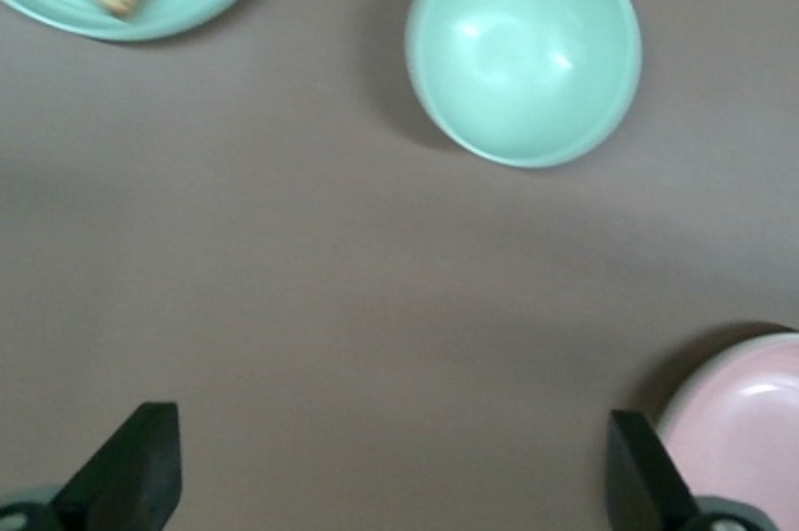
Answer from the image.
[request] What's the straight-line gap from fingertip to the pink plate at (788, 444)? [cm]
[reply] 44.7
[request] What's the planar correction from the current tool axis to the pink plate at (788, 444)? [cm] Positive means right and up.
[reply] [25.5, -15.8]
